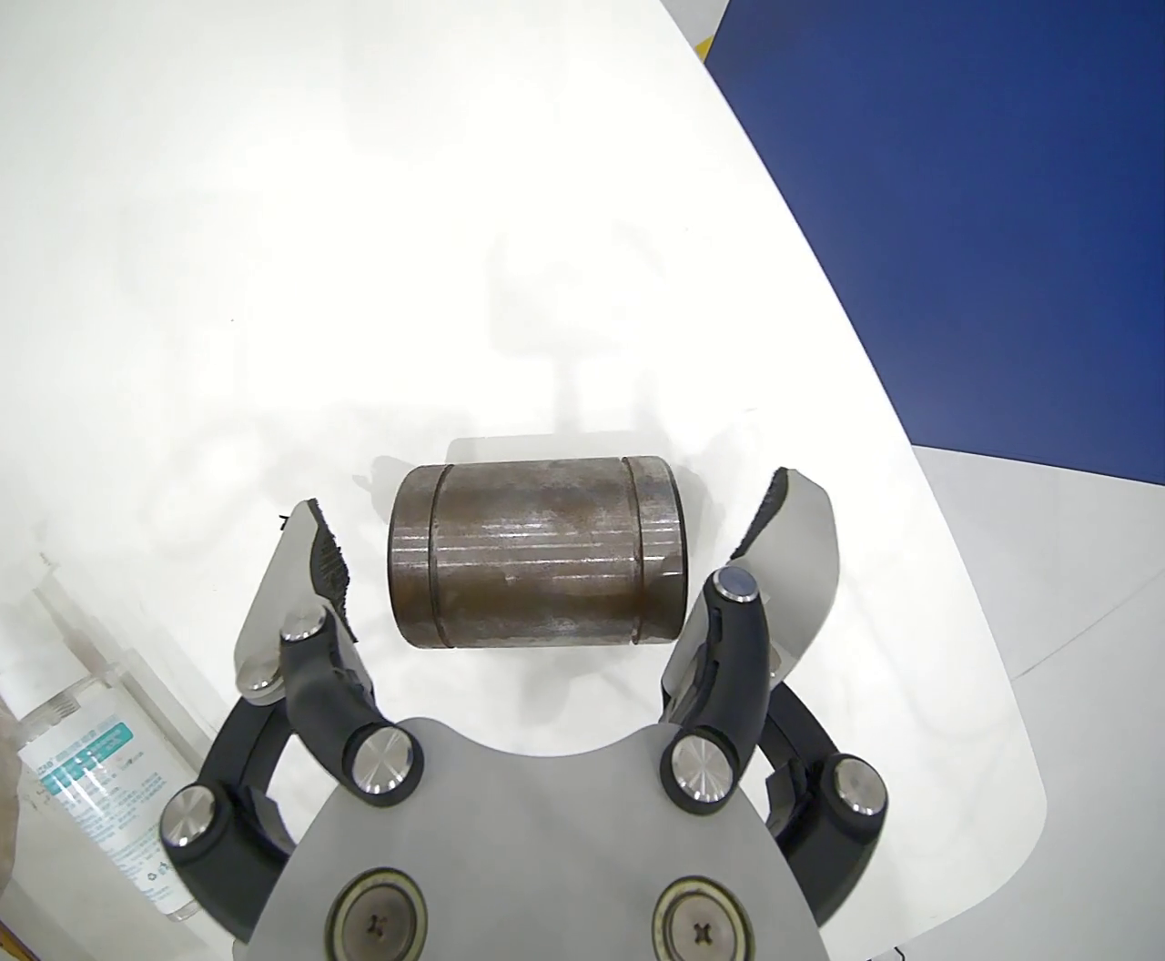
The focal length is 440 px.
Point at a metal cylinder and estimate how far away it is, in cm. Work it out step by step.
Position in the image: (515, 551)
Opposite edges: (388, 559), (685, 548)
Size in the image = sqrt((685 - 388)^2 + (559 - 548)^2) = 297 px
Actual size: about 7.3 cm
Depth = focal length * actual size / size in the image = 440 * 7.3 / 297 = 10.8 cm
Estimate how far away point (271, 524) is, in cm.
15.8
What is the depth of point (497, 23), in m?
0.128
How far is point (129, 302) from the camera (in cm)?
14.7
